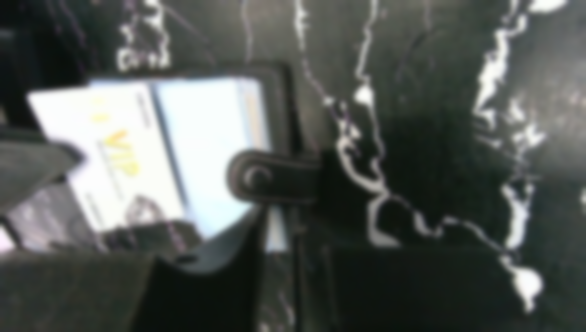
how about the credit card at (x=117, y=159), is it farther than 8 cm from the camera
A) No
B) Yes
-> B
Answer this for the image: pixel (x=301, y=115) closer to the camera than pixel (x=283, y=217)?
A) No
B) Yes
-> B
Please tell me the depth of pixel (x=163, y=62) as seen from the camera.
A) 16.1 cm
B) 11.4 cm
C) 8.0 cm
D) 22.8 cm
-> A
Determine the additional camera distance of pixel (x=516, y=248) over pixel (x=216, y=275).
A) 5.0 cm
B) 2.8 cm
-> A
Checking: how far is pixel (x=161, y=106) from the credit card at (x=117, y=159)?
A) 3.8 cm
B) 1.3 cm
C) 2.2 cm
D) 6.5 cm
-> A
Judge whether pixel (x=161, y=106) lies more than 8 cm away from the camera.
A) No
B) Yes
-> B
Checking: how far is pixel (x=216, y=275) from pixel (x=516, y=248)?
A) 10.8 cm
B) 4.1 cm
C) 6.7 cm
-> A
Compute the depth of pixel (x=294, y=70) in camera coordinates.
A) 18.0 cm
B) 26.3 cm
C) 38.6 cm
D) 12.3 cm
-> D
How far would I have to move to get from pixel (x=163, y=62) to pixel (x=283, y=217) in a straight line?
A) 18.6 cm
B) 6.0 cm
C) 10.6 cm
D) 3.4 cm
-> C
